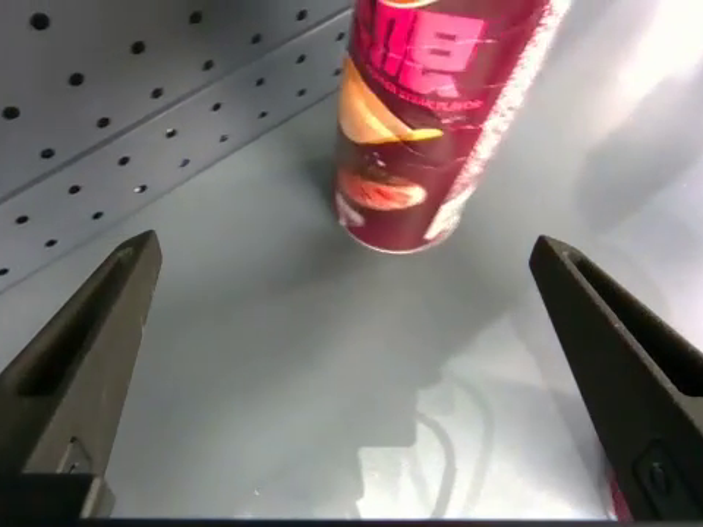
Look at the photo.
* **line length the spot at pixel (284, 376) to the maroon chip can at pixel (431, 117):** 13.2 cm.
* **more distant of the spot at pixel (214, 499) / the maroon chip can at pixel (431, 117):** The spot at pixel (214, 499).
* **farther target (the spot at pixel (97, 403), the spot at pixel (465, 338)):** The spot at pixel (465, 338).
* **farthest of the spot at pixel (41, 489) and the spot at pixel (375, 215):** The spot at pixel (375, 215).
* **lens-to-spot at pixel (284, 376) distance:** 21.9 cm.
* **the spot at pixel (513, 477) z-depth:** 20.7 cm.
